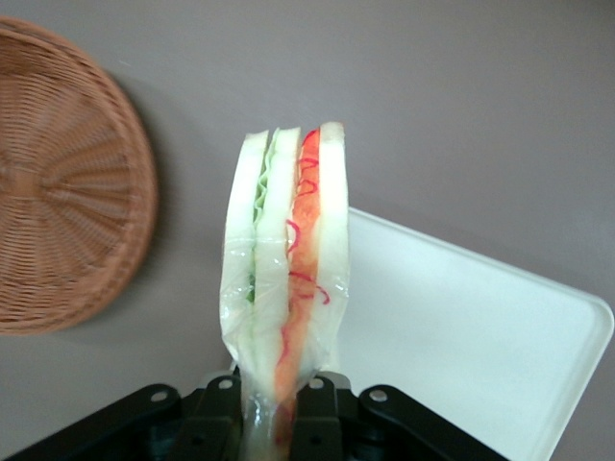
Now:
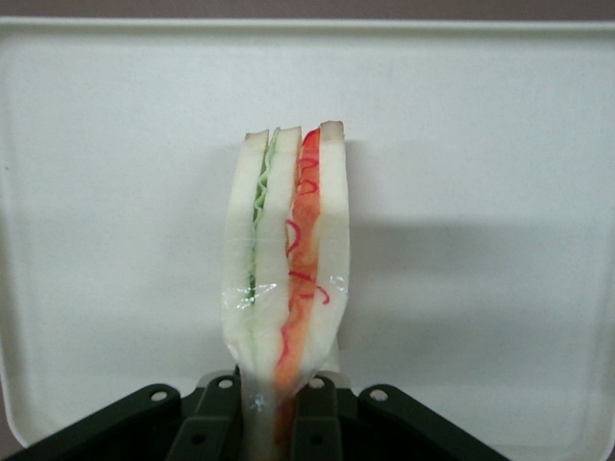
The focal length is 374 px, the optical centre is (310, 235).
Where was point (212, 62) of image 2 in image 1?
[410, 242]
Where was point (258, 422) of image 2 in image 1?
moved
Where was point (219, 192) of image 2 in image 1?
[388, 302]
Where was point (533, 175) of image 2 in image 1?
[540, 343]
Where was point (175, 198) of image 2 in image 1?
[364, 298]
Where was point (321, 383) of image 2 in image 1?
on the gripper
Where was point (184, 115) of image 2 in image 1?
[386, 261]
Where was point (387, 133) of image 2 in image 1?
[479, 302]
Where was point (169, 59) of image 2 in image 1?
[390, 233]
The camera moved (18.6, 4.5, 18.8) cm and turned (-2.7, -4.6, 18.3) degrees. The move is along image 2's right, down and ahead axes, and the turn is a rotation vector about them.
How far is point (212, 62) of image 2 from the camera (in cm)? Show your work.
Match in image 1: (410, 242)
Lens distortion: small
Corrected for the turn = (410, 242) rotated by (2.7, 4.6, -18.3) degrees = (437, 187)
Disparity in x = 437 - 212 = 225 px
Pixels from centre = 437 - 310 = 127 px
Depth = (focal length × move right - pixels from centre × move ahead) / disparity = (374 × 18.6 - 127 × 18.8) / 225 = (6956.4 - 2387.6) / 225 = 4568.8 / 225 = 20.3 cm
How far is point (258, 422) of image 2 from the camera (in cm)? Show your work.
Match in image 1: it moved, so can't triangulate
Depth by eye ≈ 11.1 cm
